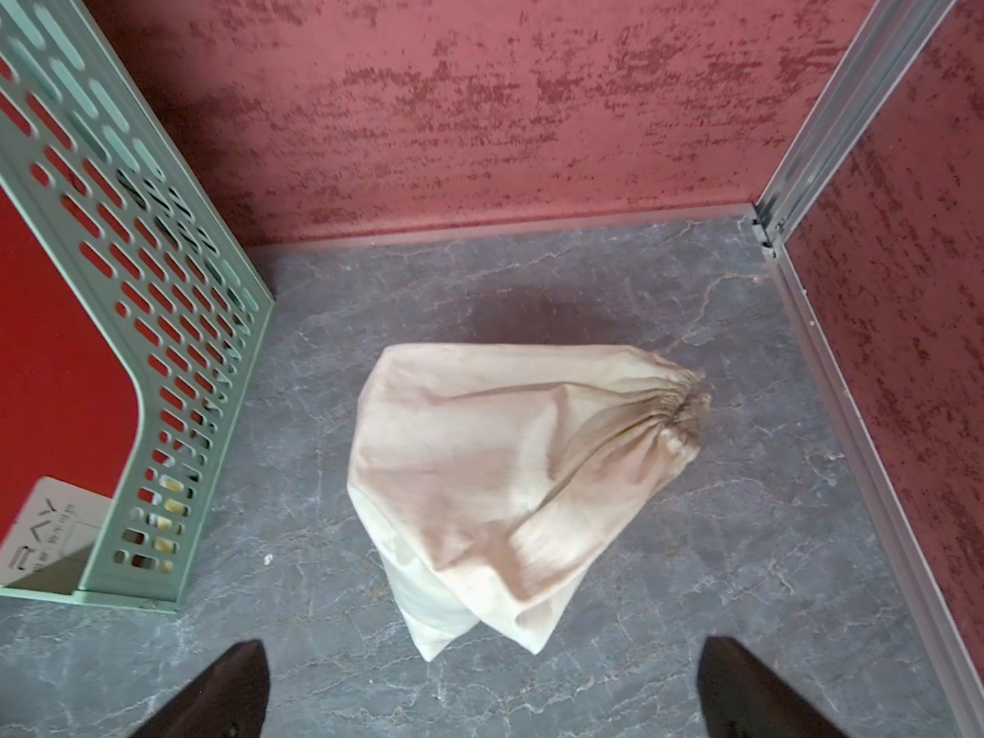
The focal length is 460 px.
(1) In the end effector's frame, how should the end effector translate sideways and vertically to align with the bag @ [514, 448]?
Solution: 1.9 centimeters right / 4.7 centimeters down
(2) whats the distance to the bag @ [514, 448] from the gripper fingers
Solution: 16.4 centimeters
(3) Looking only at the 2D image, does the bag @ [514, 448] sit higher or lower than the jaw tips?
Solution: higher
